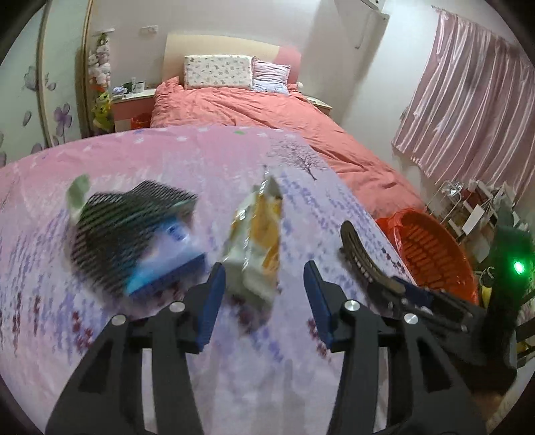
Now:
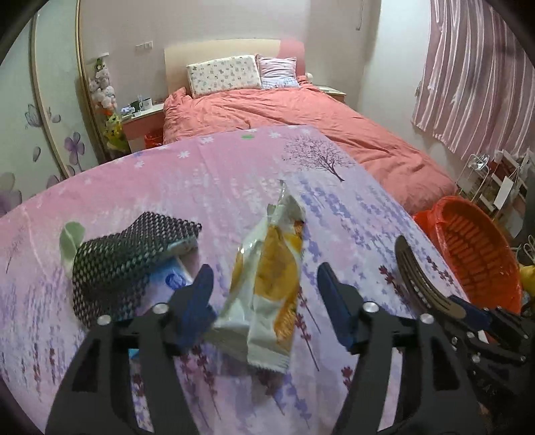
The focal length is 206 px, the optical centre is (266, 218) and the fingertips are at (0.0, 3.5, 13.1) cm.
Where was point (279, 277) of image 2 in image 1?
[266, 230]
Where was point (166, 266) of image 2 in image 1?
[169, 220]
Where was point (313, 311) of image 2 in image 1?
[284, 270]
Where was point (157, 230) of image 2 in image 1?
[160, 193]
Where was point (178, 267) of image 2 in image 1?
[179, 222]
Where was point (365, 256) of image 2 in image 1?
[328, 237]
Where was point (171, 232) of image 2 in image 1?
[173, 196]
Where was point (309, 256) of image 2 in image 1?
[284, 230]
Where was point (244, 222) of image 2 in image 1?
[232, 198]
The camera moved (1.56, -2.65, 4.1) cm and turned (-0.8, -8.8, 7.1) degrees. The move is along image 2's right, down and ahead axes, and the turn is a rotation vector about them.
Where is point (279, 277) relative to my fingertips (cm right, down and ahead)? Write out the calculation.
Same point in image 1: (266, 230)
Lens distortion: small
Corrected for the turn = (266, 230) rotated by (0.8, 8.8, -7.1) degrees = (299, 225)
Shift in y = 225 - 277 = -52 px
Pixels from centre = 225 - 218 = 7 px
Depth = (focal length * move down - pixels from centre * move ahead) / shift = (206 * (-2.65) - 7 * 4.1) / (-52) = (-545.9 - 28.7) / (-52) = -574.6 / (-52) = 11.1 cm
Right of the camera = (x - centre x) * depth / focal length = (279 - 266) * 11.1 / 206 = 0.7 cm
Down from the camera = (y - centre y) * depth / focal length = (277 - 218) * 11.1 / 206 = 3.2 cm
From the fingertips = (right, down, depth) - fingertips = (0.7, 3.2, 11.1) - (0.0, 3.5, 13.1) = (0.7, -0.3, -2.0) cm
Between the fingers? yes
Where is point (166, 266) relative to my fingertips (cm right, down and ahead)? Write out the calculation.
Same point in image 1: (169, 220)
Lens distortion: noticeable, but triangulation still works here
Corrected for the turn = (169, 220) rotated by (0.8, 8.8, -7.1) degrees = (206, 226)
Shift in x = 206 - 166 = 40 px
Pixels from centre = 206 - 266 = -60 px
Depth = (focal length * move right - pixels from centre * move ahead) / shift = (206 * 1.56 - (-60) * 4.1) / 40 = (321.36 - (-246)) / 40 = 567.36 / 40 = 14.2 cm
Right of the camera: about -7.7 cm
Down from the camera: about 3.7 cm
From the fingertips = (right, down, depth) - fingertips = (-7.7, 3.7, 14.2) - (0.0, 3.5, 13.1) = (-7.7, 0.2, 1.1) cm
Between the fingers? no
